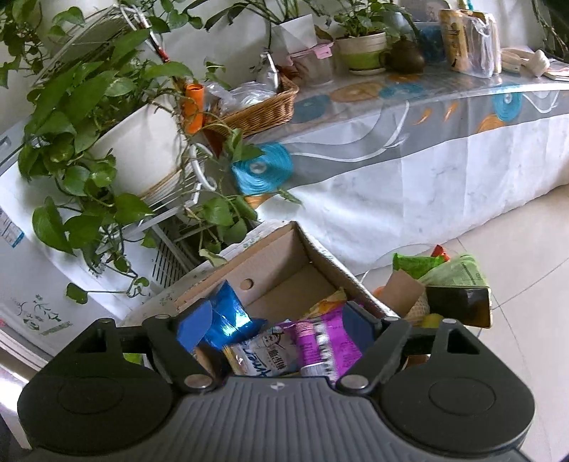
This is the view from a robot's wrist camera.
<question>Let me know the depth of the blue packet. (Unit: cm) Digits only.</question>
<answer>29.5</answer>
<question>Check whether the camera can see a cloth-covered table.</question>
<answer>Yes.</answer>
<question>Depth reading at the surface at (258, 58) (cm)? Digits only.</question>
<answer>57.5</answer>
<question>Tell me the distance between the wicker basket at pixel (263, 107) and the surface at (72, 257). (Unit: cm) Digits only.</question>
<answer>45.5</answer>
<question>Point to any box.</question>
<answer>(277, 270)</answer>
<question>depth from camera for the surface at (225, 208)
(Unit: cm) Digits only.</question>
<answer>39.5</answer>
